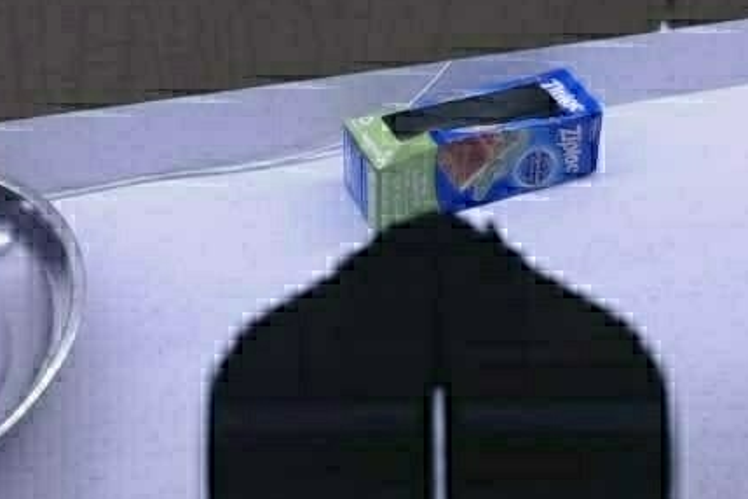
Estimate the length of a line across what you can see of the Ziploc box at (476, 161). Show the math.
True size ≈ 7.3 cm
Endpoints: (461, 96), (486, 201)
Size in pixels = √((486 − 461)² + (201 − 96)²) = 108 px
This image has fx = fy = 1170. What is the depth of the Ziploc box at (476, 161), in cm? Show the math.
Depth = focal length × true size ÷ size in pixels = 1170 × 7.3 ÷ 108 = 79.1 cm
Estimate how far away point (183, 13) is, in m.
0.711
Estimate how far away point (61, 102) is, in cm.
72.3
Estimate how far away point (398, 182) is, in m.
0.750
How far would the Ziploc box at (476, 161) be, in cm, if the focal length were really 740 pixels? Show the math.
Depth = focal length × true size ÷ size in pixels = 740 × 7.3 ÷ 108 = 50.0 cm
